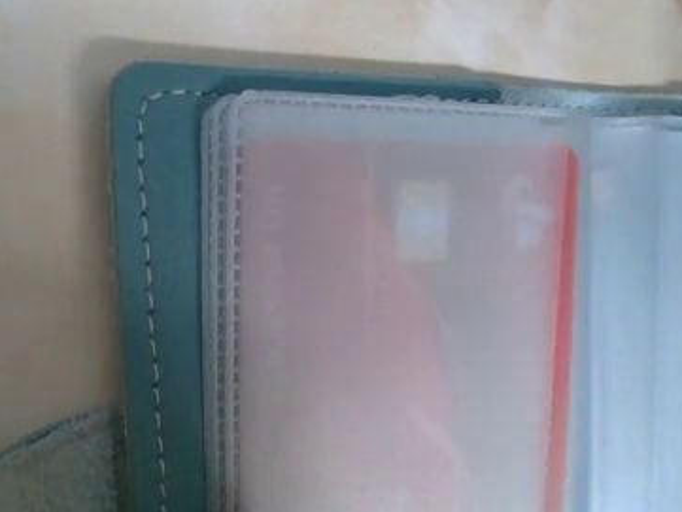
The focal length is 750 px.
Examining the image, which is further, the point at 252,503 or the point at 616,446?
the point at 616,446

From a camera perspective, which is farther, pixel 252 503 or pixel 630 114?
pixel 630 114

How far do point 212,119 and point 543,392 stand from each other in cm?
6.2

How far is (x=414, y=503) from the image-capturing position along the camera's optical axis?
0.332 ft

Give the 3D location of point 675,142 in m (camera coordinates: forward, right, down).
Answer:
(0.128, 0.054, -0.018)

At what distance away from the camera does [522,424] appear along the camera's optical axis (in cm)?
11.0

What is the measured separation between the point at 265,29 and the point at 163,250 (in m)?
0.03

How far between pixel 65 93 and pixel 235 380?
1.56 inches

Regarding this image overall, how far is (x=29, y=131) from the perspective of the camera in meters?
0.08

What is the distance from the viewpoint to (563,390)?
115mm

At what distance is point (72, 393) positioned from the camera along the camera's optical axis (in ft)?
0.28

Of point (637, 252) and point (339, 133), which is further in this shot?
point (637, 252)

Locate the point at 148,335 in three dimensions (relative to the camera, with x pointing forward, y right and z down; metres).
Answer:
(0.085, -0.023, 0.009)

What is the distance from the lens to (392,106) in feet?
0.32

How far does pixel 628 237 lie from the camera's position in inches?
4.78

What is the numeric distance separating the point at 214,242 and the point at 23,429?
0.105 feet

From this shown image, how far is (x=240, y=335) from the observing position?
0.291 feet

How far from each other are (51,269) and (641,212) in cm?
9.0

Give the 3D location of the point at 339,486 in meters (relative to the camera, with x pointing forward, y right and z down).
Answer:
(0.095, 0.000, 0.030)

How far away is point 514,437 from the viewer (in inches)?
4.31
